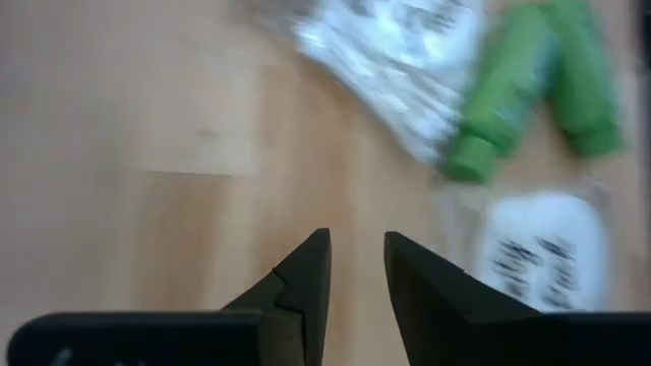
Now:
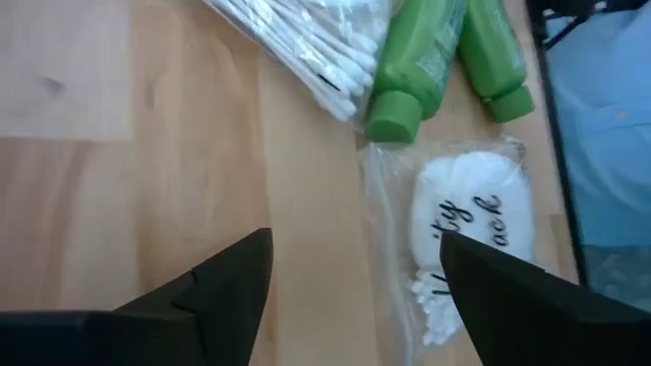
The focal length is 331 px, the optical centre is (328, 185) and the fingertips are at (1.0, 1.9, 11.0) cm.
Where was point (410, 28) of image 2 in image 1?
[493, 79]
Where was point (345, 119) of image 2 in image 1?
[424, 162]
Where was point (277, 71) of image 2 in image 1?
[371, 122]
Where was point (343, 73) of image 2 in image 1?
[425, 122]
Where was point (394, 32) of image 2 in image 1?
[481, 80]
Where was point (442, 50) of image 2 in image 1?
[524, 95]
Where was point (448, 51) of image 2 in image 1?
[529, 96]
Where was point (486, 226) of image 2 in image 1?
[552, 268]
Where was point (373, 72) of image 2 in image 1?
[453, 121]
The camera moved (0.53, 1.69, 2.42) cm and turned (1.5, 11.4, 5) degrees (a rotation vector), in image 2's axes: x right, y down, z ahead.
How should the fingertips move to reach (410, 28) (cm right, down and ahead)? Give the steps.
Match in image 1: (493, 79)
Lens distortion: small
Corrected for the turn = (493, 79) rotated by (-1.5, -11.4, -5) degrees = (408, 85)
Parallax in y = 85 − 28 = 57 px
Pixels from centre = 85 − 185 = -100 px
Depth = (focal length × move down − pixels from centre × move ahead) / parallax = (331 × 1.69 − (-100) × 2.42) / 57 = (559.39 − (-242)) / 57 = 801.39 / 57 = 14.1 cm
Right of the camera = (x − centre x) × depth / focal length = (410 − 328) × 14.1 / 331 = 3.5 cm
Down from the camera = (y − centre y) × depth / focal length = (28 − 185) × 14.1 / 331 = -6.7 cm
Offset = (right, down, depth) − fingertips = (3.5, -6.7, 14.1) − (1.0, 1.9, 11.0) = (2.5, -8.6, 3.1) cm
Is that point where the fingertips would close? no
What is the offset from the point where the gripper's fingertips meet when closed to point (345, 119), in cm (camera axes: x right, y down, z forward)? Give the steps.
Match in image 1: (424, 162)
Lens distortion: small
Corrected for the turn = (424, 162) rotated by (-1.5, -11.4, -5) degrees = (354, 166)
Parallax in y = 166 − 119 = 47 px
Pixels from centre = 166 − 185 = -19 px
Depth = (focal length × move down − pixels from centre × move ahead) / parallax = (331 × 1.69 − (-19) × 2.42) / 47 = (559.39 − (-45.98)) / 47 = 605.37 / 47 = 12.9 cm
Right of the camera = (x − centre x) × depth / focal length = (345 − 328) × 12.9 / 331 = 0.7 cm
Down from the camera = (y − centre y) × depth / focal length = (119 − 185) × 12.9 / 331 = -2.6 cm
Offset = (right, down, depth) − fingertips = (0.7, -2.6, 12.9) − (1.0, 1.9, 11.0) = (-0.3, -4.5, 1.9) cm
Is that point where the fingertips would close? no
